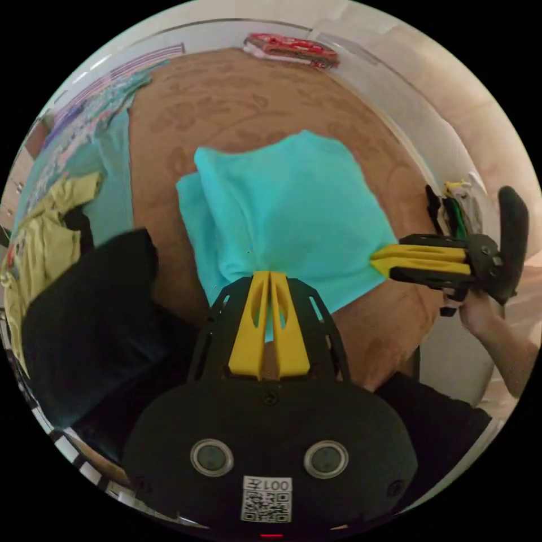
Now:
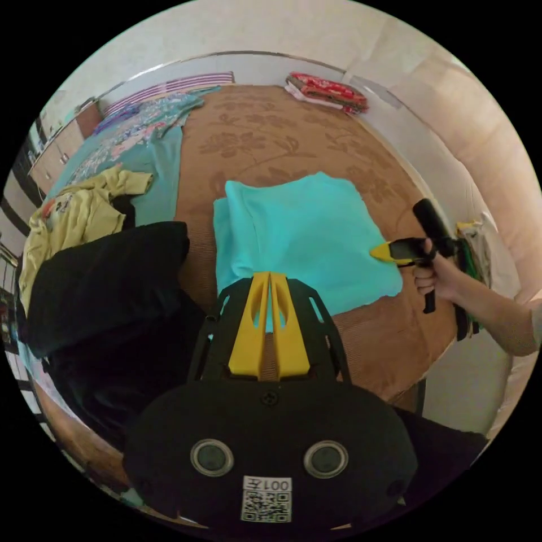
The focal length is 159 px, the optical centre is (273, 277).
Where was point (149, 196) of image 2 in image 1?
[101, 199]
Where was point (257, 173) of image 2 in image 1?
[223, 141]
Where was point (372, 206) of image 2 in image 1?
[360, 166]
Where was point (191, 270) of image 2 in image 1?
[167, 279]
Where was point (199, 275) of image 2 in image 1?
[178, 284]
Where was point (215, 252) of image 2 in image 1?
[190, 250]
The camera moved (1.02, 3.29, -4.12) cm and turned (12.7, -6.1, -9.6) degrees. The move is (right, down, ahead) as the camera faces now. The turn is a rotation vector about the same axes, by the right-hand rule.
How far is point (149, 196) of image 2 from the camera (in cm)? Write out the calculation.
Same point in image 1: (101, 199)
Lens distortion: too large to triangulate
Depth by eye ≈ 26.2 cm
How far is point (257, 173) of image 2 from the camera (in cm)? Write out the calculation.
Same point in image 1: (223, 141)
Lens distortion: too large to triangulate
Depth by eye ≈ 32.8 cm
